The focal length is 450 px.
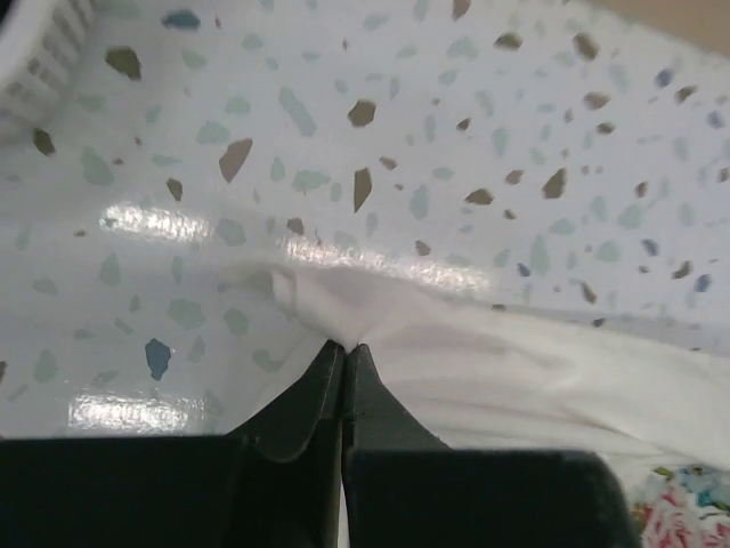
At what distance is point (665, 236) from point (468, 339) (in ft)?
0.597

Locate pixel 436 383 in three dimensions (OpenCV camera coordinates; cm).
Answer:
(3.8, 6.3, 26.5)

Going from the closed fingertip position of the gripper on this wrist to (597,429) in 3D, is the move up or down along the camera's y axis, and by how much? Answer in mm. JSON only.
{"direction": "down", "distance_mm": 76}

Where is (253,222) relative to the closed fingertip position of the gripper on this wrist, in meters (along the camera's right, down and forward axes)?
(-0.058, -0.056, 0.101)

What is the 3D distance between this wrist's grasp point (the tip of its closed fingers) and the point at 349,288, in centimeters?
11.4

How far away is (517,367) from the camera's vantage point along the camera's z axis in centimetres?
27.9

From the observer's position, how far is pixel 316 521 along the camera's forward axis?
64 millimetres

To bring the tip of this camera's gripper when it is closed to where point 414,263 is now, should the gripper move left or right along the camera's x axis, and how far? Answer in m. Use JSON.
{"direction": "right", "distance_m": 0.034}

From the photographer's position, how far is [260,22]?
0.825ft

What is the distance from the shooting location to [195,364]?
24.1cm

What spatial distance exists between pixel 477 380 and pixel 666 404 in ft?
0.460

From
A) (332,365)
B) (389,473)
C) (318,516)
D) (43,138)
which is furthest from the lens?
(43,138)

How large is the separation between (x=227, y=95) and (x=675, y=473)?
0.399 m

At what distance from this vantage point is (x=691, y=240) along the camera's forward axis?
334 millimetres

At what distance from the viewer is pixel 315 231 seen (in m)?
0.258

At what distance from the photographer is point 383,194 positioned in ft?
0.885

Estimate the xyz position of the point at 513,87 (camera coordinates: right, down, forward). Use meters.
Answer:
(0.094, -0.127, 0.294)

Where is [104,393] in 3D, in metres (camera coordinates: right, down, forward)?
(-0.139, 0.060, 0.229)

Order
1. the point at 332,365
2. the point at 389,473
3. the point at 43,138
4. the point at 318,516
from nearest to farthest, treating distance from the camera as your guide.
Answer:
the point at 389,473
the point at 318,516
the point at 332,365
the point at 43,138

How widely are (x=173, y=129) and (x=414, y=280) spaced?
6.32 inches

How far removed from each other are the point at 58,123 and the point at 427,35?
0.215 metres

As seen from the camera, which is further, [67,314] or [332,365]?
[67,314]

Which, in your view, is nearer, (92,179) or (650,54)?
(92,179)

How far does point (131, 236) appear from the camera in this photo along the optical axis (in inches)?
9.17

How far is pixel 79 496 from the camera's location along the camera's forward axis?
0.101 feet

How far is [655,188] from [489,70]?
0.154 metres

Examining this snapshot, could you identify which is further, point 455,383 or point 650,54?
point 650,54
